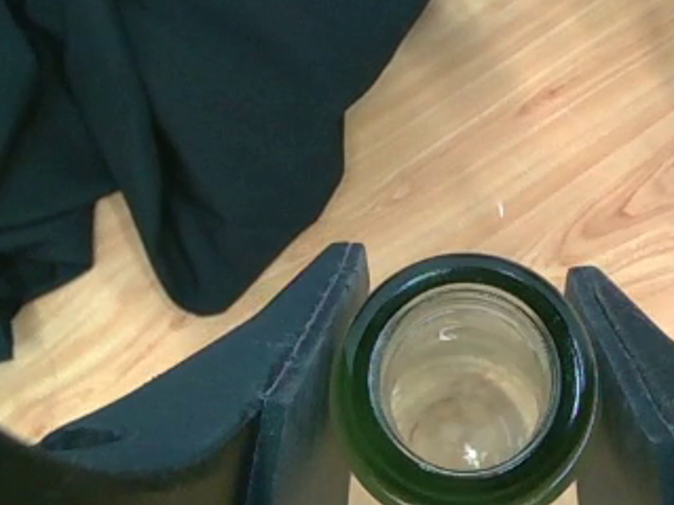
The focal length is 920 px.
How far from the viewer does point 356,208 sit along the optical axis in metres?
0.433

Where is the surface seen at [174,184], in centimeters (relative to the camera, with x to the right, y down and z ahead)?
(-7.0, -3.0, 41.3)

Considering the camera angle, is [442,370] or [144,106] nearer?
[442,370]

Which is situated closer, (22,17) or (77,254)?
(22,17)

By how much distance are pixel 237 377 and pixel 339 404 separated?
0.024 metres

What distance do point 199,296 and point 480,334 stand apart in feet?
0.986

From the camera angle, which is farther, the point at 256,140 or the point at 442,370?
the point at 256,140

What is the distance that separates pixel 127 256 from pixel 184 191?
0.051 m

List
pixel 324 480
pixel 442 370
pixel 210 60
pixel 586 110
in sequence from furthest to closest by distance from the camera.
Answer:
pixel 586 110, pixel 210 60, pixel 442 370, pixel 324 480

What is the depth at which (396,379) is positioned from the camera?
0.424 ft

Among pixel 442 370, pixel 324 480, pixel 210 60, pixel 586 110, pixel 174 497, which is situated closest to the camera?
pixel 174 497

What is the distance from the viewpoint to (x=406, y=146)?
436mm

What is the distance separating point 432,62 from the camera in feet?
1.450

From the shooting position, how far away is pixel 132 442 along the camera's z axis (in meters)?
0.077

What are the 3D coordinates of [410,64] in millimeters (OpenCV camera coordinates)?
(37, -93, 443)

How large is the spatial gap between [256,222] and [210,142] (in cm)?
3.9

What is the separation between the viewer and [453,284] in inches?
5.00

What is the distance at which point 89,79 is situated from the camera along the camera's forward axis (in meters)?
0.402

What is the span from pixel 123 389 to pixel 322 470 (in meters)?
0.337

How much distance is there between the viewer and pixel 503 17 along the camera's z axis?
442 millimetres

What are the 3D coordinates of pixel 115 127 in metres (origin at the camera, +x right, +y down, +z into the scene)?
(-0.093, -0.054, 0.404)

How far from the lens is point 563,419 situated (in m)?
0.121

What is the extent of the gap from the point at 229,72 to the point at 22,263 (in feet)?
0.423
